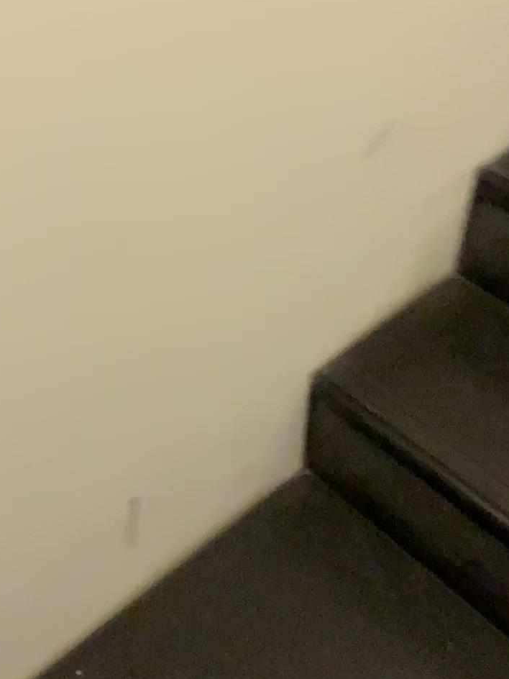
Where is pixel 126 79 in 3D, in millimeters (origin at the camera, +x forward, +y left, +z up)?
(872, 97, 198)

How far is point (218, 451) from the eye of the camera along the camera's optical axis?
133cm

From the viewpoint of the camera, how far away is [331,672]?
132cm

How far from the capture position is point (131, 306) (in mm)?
1049

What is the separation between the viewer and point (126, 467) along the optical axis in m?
1.20

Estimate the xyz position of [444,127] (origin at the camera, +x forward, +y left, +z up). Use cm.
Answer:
(131, -21, 24)

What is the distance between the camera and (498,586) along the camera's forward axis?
1.32m

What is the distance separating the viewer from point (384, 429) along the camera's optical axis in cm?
135

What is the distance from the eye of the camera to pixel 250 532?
1.44 meters

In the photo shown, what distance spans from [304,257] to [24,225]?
0.42m

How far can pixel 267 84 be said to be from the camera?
1.01 meters

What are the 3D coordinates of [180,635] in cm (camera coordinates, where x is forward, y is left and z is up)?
(135, 9, -34)

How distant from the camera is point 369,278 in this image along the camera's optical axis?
4.50ft

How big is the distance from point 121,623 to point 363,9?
740 millimetres
